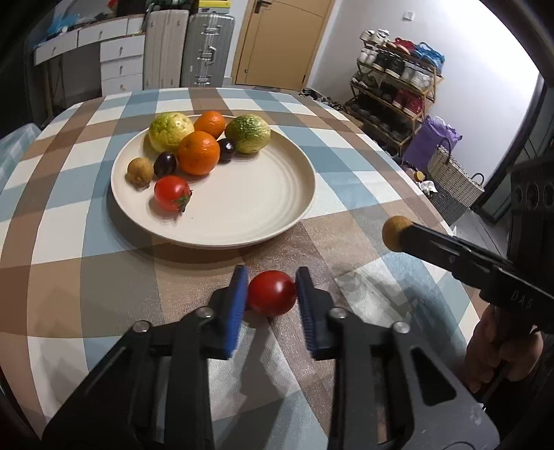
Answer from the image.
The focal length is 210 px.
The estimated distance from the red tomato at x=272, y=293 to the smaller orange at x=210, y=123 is 190 mm.
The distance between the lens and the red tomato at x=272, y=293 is 117 mm.
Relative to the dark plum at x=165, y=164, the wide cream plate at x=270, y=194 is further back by 33 mm.
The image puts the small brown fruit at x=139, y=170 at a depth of 158 mm.
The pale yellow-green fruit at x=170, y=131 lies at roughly 181 mm from the camera.
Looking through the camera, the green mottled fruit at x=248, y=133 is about 214 mm away.
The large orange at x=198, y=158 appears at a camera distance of 176 mm.
